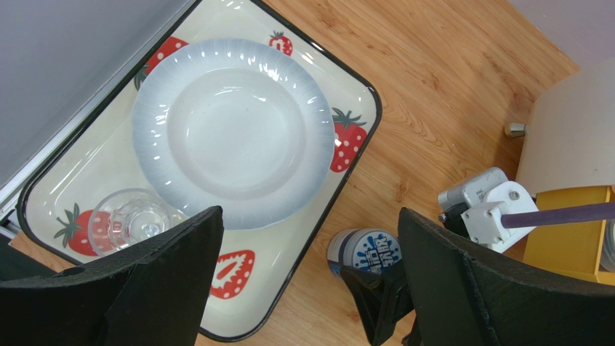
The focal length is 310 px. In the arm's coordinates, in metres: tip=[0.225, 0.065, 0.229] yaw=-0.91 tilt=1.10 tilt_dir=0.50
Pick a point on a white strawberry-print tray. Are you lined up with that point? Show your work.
White strawberry-print tray: at (90, 168)
Going straight down, the gripper lands at: (259, 227)
Error right in the picture ≈ -0.170 m
Error up in the picture ≈ 0.057 m
Picture right, in the arm's axes = (cos(yaw), sin(yaw)) = (cos(-0.91), sin(-0.91)) = (0.614, -0.790)
Picture up, in the arm's axes = (-sin(yaw), cos(yaw)) = (0.790, 0.614)
Move = error right × picture right + error up × picture up = -0.170 × (0.614, -0.790) + 0.057 × (0.790, 0.614) = (-0.059, 0.169) m
Target = tip + move = (0.225, 0.065) + (-0.059, 0.169) = (0.166, 0.234) m
Length of the move = √((-0.059)² + 0.169²) = 0.179 m
Lined up (within 0.02 m)? 0.179 ≥ 0.02, so no
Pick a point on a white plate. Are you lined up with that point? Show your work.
White plate: at (233, 135)
Going straight down, the gripper lands at: (259, 227)
Error right in the picture ≈ -0.030 m
Error up in the picture ≈ 0.105 m
Picture right, in the arm's axes = (cos(yaw), sin(yaw)) = (cos(-0.91), sin(-0.91)) = (0.614, -0.790)
Picture up, in the arm's axes = (-sin(yaw), cos(yaw)) = (0.790, 0.614)
Move = error right × picture right + error up × picture up = -0.030 × (0.614, -0.790) + 0.105 × (0.790, 0.614) = (0.065, 0.088) m
Target = tip + move = (0.225, 0.065) + (0.065, 0.088) = (0.290, 0.153) m
Length of the move = √(0.065² + 0.088²) = 0.109 m
Lined up (within 0.02 m)? 0.109 ≥ 0.02, so no
